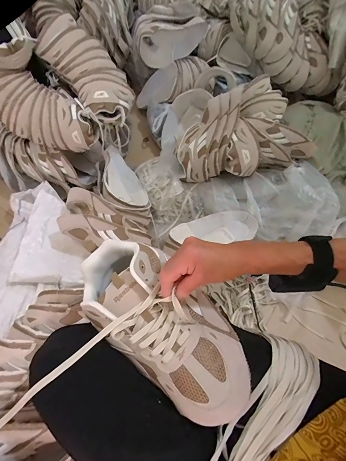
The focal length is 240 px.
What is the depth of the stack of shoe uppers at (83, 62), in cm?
70.8
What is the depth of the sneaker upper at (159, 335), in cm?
32.9
